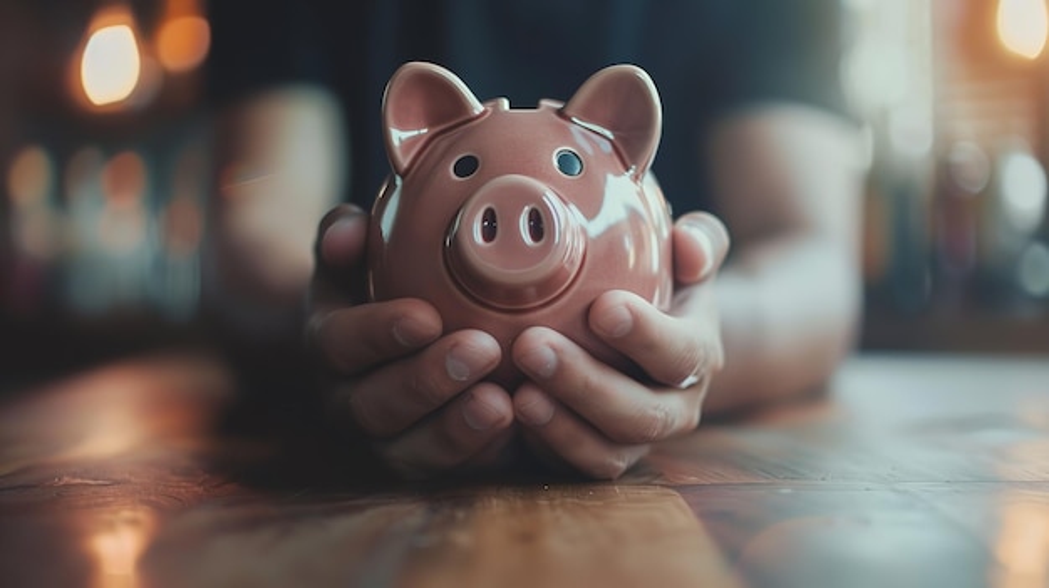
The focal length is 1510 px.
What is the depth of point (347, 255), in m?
0.637
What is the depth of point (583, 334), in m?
0.591
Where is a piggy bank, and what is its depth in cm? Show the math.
Location: (521, 206)
Endpoints: (377, 196), (669, 213)
Size in pixels = √((669 − 377)² + (213 − 196)²) = 292 px
Actual size ≈ 11.5 cm
Depth = focal length × actual size ÷ size in pixels = 1510 × 11.5 ÷ 292 = 59.5 cm
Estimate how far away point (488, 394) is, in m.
0.581
